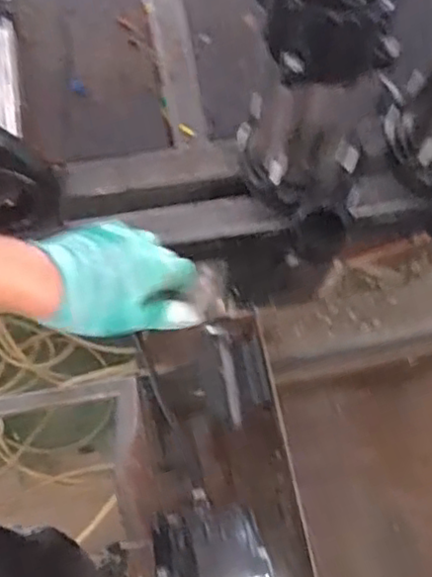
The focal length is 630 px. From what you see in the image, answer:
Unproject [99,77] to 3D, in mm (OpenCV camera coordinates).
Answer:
(-121, -213, 709)

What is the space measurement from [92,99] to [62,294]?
28.1 cm

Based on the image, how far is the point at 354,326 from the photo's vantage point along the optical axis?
23.92 inches

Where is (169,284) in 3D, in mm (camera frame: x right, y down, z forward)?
(-40, -1, 551)

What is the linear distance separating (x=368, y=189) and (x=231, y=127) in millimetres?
154

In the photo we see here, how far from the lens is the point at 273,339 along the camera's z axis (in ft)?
1.978

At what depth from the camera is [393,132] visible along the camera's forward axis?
67.1 cm

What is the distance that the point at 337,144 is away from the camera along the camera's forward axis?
606mm

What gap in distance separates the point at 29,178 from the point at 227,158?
202 millimetres

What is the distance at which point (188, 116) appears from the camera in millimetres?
690

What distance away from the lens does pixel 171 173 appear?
66.7 cm

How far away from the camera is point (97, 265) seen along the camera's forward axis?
0.505 meters

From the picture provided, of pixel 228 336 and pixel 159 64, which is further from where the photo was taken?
pixel 159 64

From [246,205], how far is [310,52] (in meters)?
0.194

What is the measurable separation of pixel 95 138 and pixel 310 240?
0.240 meters

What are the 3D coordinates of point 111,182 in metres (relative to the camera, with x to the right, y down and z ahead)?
(-0.104, -0.101, 0.661)

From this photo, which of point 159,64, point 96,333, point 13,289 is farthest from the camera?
point 159,64

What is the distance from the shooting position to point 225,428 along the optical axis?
1.832ft

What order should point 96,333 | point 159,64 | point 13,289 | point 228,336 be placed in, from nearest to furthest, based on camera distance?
1. point 13,289
2. point 96,333
3. point 228,336
4. point 159,64

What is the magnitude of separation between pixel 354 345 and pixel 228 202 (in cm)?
19.1

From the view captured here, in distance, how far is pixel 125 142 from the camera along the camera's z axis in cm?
67.4
